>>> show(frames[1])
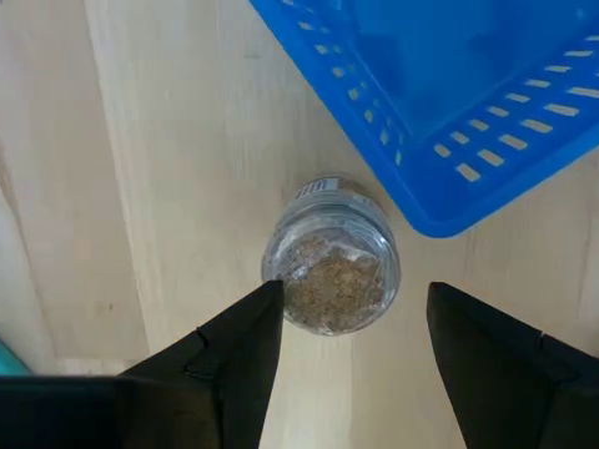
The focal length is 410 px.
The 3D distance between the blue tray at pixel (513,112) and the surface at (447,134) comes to 2.4 centimetres.
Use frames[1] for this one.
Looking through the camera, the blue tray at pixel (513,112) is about 12.1 centimetres away.
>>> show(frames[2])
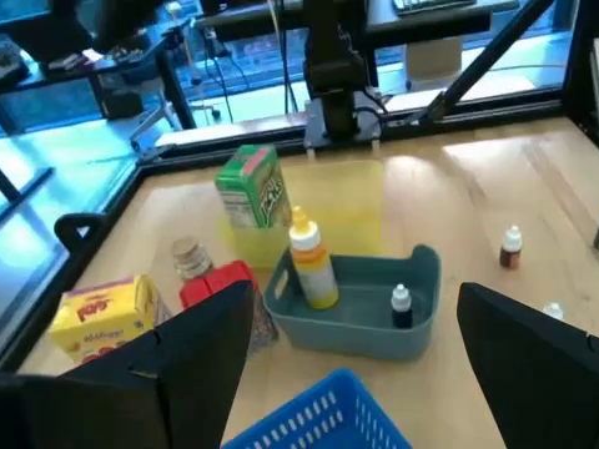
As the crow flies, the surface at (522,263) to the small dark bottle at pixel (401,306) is 15.1 centimetres.
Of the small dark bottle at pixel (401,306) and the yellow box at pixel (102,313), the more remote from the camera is the small dark bottle.
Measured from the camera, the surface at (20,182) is 304.7 centimetres away.
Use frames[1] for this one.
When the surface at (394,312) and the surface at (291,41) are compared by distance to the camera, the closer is the surface at (291,41).
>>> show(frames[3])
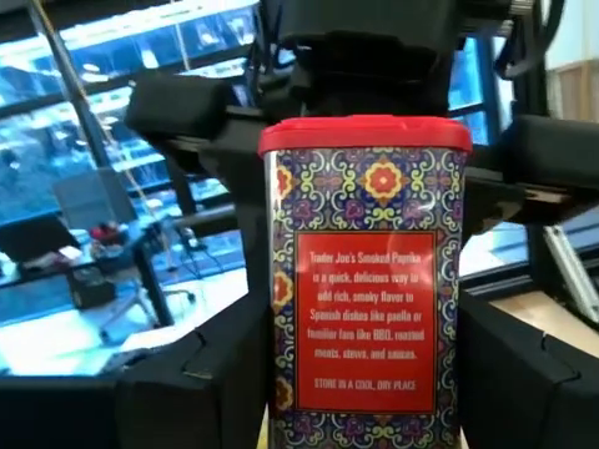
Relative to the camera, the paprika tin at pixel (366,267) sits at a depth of 8.2 centimetres.
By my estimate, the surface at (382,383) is 8.3 centimetres from the camera.
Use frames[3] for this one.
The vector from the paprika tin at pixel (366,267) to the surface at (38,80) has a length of 369.8 centimetres.
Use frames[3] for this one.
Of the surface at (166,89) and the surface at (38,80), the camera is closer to the surface at (166,89).
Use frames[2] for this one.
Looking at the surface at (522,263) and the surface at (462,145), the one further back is the surface at (462,145).
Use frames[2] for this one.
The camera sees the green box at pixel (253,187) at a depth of 43.5 centimetres.
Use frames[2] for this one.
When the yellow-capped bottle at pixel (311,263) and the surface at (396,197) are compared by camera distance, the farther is the surface at (396,197).
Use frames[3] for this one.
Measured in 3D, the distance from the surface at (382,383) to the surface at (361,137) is 5.1 centimetres.
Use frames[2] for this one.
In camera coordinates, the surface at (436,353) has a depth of 35.4 centimetres.
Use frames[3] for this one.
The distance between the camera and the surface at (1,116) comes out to 311.6 centimetres.
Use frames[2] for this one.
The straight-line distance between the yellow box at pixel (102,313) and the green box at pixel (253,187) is 19.3 centimetres.
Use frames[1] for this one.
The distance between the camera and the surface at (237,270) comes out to 17.2 centimetres.
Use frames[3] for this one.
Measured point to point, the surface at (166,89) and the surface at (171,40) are 318.4 centimetres apart.
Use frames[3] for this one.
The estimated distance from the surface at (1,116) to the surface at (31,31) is 67.2 centimetres.
